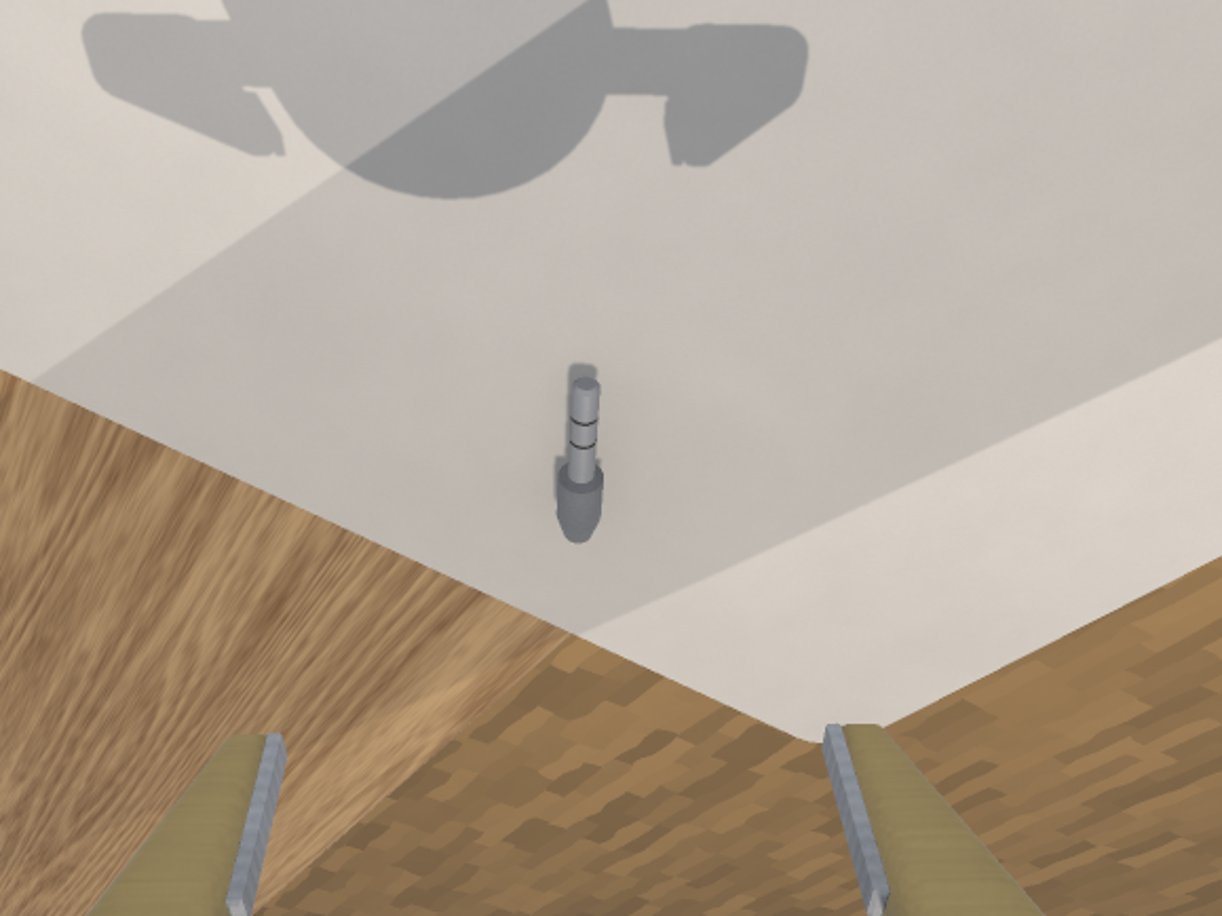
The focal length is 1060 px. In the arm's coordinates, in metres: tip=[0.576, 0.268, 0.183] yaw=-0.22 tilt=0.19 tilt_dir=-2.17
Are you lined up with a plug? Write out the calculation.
Plug: pixel (581, 467)
Where the gripper would land: (582, 234)
Offset right in the image: about 0.000 m
Offset up in the image: about -0.058 m
Image right, in the arm's axes = (cos(yaw), sin(yaw)) = (cos(-0.22), sin(-0.22)) = (0.976, -0.218)
Image up, in the arm's axes = (-sin(yaw), cos(yaw)) = (0.218, 0.976)
Move = offset right * image right + offset up * image up = 0.000 * (0.976, -0.218) + (-0.058) * (0.218, 0.976) = (-0.013, -0.057) m
Goal = tip + move = (0.576, 0.268) + (-0.013, -0.057) = (0.563, 0.211) m
Distance to move = sqrt((-0.013)^2 + (-0.057)^2) = 0.058 m
Lined up (within 0.02 m)? 0.058 >= 0.02, so no
